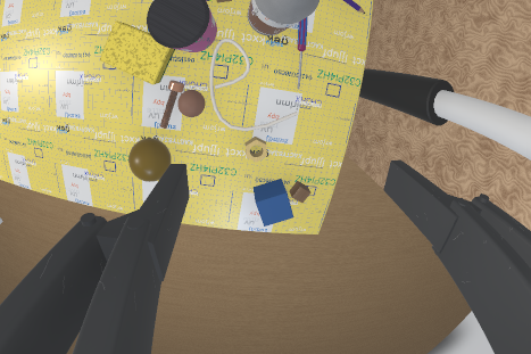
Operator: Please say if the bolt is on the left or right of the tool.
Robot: left
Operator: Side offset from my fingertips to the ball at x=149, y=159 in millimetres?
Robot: left 148
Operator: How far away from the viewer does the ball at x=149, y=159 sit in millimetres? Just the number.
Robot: 328
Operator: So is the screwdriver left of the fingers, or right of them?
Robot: right
